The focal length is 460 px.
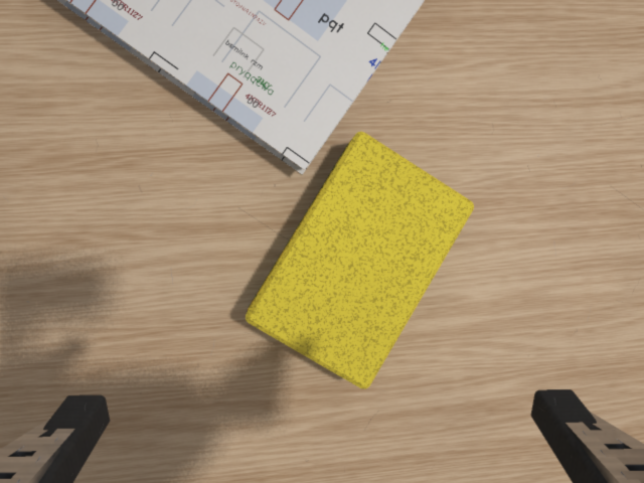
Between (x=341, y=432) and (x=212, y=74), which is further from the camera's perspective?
(x=341, y=432)

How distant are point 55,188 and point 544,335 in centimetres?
25.3

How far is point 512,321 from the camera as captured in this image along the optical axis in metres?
0.240

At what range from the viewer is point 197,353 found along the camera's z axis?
22.3 cm

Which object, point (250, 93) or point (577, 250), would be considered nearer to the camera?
point (250, 93)

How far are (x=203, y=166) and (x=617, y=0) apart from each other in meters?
0.233

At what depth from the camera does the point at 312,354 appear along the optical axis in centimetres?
20.4

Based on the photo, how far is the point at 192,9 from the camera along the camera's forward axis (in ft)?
0.673

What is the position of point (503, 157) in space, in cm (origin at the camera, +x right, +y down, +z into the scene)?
(9.4, -4.3, 23.9)

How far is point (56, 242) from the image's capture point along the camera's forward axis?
216 mm

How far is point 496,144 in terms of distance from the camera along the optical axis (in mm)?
239

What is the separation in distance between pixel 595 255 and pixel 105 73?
0.262 metres

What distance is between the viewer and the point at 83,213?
0.217 m

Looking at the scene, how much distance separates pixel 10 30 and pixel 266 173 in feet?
0.437

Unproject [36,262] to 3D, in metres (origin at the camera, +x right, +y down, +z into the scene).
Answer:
(-0.132, 0.010, 0.215)

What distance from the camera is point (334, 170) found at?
206mm

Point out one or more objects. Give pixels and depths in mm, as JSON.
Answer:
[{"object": "sponge", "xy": [359, 261], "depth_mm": 206}]
